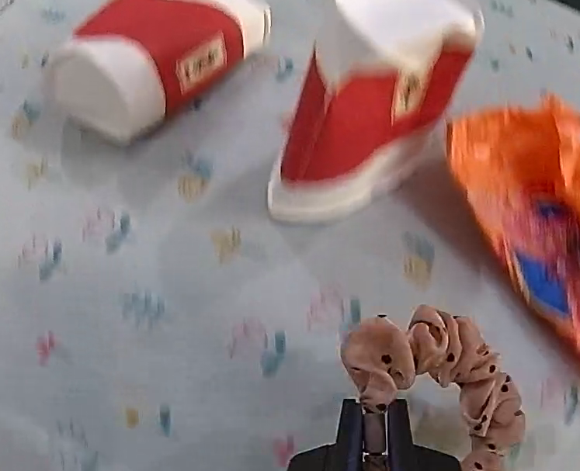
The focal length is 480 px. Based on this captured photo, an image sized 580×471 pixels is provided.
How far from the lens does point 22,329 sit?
0.536 feet

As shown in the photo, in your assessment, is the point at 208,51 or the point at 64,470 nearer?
the point at 64,470

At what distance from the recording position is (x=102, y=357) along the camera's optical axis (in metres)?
0.16

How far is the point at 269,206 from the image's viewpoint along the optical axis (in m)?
0.19

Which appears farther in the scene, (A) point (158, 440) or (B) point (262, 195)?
(B) point (262, 195)

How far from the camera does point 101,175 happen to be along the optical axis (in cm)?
19.4

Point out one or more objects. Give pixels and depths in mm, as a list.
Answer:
- beige dotted scrunchie (444, 375): 131 mm

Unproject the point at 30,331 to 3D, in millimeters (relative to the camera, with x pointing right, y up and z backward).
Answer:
(-102, -33, -163)

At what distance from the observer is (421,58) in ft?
0.43

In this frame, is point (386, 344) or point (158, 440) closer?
point (386, 344)

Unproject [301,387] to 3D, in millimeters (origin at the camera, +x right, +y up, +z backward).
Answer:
(3, -53, -161)

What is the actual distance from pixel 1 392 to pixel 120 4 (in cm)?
17.3

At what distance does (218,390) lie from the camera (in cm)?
15.9

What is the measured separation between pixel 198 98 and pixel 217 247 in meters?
0.08

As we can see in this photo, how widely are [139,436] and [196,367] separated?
0.107ft

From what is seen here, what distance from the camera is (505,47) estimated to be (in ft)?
0.82

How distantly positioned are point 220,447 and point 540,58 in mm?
272

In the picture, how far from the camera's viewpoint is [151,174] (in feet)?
0.64
